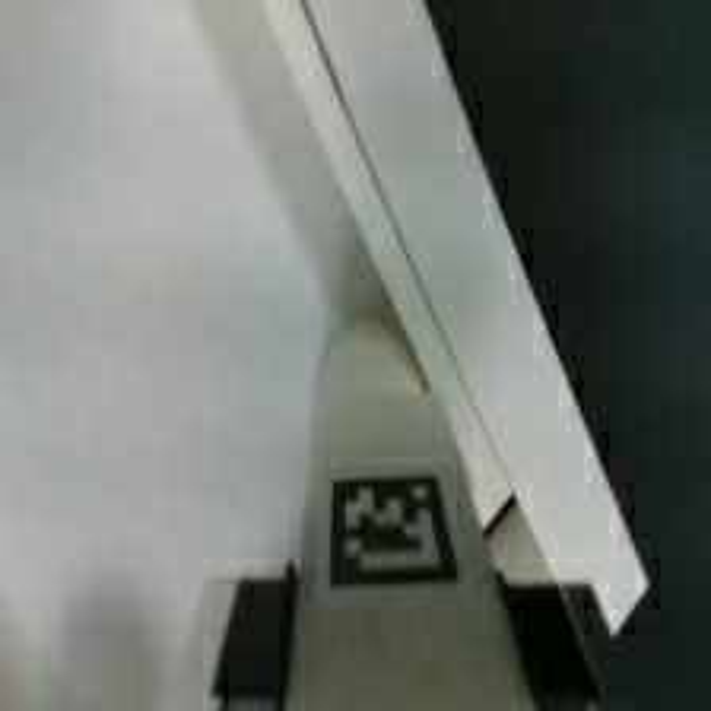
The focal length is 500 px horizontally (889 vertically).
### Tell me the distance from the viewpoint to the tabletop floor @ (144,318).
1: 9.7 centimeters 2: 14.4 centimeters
2

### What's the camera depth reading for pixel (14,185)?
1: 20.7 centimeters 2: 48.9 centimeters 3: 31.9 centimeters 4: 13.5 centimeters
4

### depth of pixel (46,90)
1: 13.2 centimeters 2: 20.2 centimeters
1

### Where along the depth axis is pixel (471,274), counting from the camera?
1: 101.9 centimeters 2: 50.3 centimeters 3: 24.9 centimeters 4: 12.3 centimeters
4

